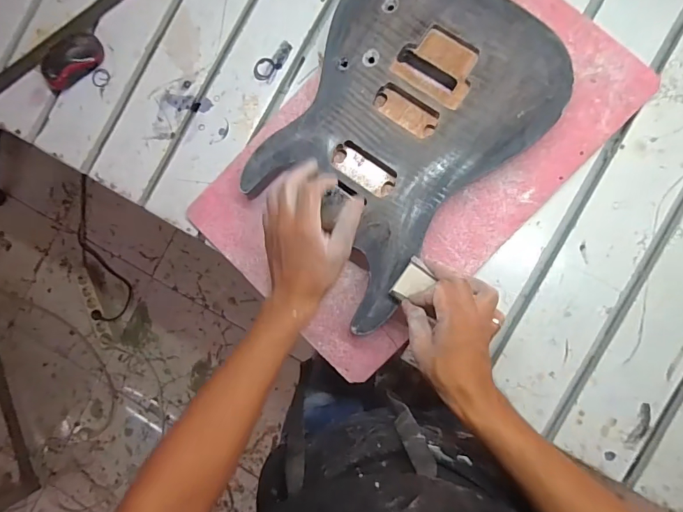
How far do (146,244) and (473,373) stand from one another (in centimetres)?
128.8

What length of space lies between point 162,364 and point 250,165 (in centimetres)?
110.8

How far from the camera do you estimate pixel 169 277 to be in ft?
4.607

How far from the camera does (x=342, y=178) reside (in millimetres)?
514

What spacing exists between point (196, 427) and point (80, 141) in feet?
1.551

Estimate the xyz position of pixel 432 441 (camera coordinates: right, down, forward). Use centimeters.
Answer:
(10.0, 20.4, 47.0)

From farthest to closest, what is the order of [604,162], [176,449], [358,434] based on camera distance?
[604,162] > [358,434] > [176,449]

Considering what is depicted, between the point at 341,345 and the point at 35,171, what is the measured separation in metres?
1.443

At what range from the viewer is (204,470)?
35.2cm

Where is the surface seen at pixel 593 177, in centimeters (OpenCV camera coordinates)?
(31.7, -9.9, 55.2)

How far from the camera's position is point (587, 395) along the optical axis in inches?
21.22

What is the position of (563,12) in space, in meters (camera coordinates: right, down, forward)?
(0.283, -0.311, 0.556)

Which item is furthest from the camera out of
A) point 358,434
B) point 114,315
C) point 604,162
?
point 114,315

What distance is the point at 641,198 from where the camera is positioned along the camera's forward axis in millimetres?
546

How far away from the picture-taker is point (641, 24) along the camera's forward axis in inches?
21.96

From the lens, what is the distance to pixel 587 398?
0.538m

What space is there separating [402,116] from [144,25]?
39.7 centimetres

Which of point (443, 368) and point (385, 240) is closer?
point (443, 368)

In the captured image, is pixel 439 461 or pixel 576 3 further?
pixel 576 3

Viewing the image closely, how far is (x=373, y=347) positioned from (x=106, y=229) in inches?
49.34

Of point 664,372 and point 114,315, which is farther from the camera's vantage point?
point 114,315

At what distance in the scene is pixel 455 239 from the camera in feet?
1.794

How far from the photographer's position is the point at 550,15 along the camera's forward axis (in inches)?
21.77
